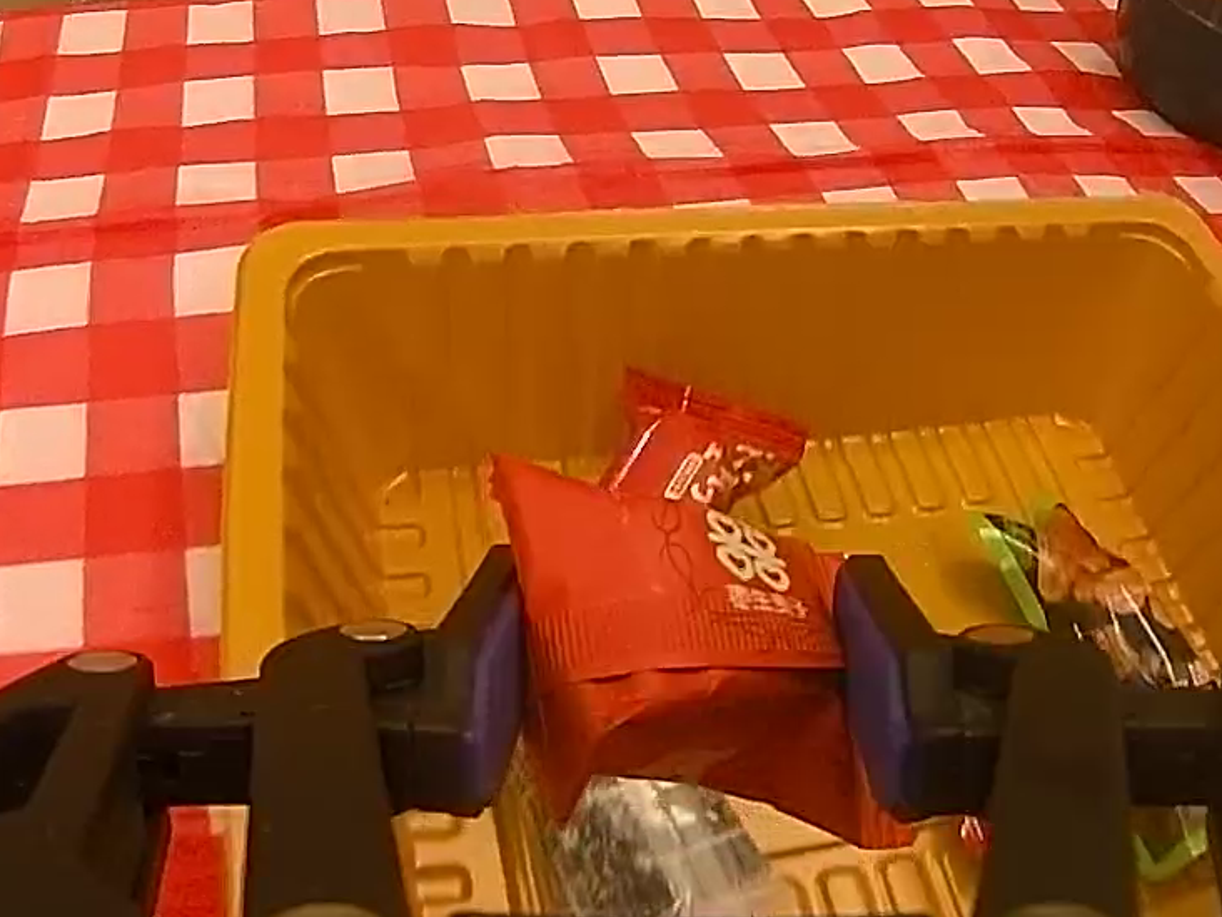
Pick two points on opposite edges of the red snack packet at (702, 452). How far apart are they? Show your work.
Real span ≈ 3.8 cm
Edges: (630, 431), (779, 475)
Apparent span = √((779 - 630)² + (475 - 431)²) = 155 px
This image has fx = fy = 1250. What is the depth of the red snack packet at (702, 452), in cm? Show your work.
Distance from the camera = focal length × real span / apparent span = 1250 × 3.8 / 155 = 30.6 cm
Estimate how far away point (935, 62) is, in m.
0.53
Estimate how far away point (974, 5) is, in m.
0.58
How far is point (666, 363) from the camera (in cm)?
33.1
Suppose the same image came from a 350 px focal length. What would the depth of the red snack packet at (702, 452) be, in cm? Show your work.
Distance from the camera = focal length × real span / apparent span = 350 × 3.8 / 155 = 8.6 cm
